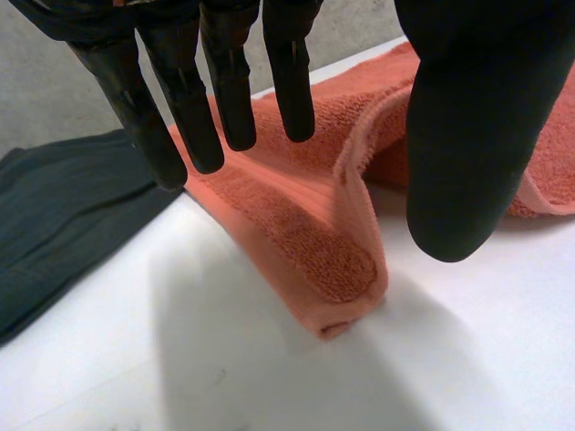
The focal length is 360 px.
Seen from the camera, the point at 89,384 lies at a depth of 148 mm.
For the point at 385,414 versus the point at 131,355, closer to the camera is the point at 385,414.
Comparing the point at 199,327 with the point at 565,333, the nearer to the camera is the point at 565,333.
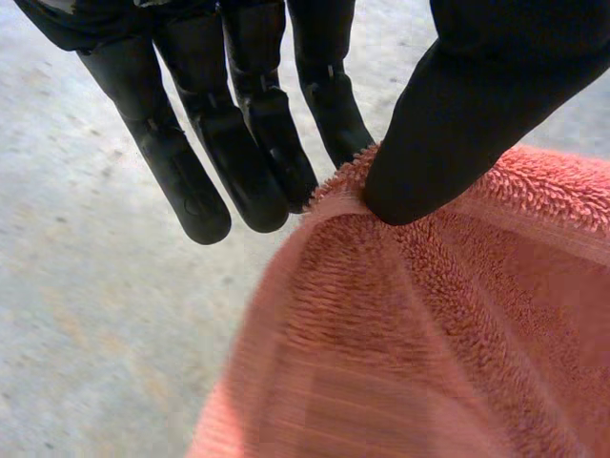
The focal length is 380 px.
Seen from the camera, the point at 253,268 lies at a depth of 591 mm.
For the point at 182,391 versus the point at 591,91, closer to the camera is the point at 182,391.
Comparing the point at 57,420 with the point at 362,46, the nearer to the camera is the point at 57,420.
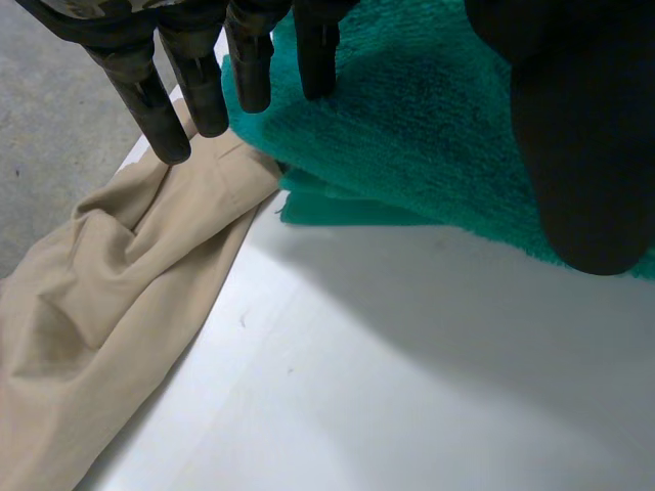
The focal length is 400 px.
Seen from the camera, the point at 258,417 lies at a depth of 170 mm.
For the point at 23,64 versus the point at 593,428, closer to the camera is the point at 593,428.
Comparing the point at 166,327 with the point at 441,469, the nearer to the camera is the point at 441,469.
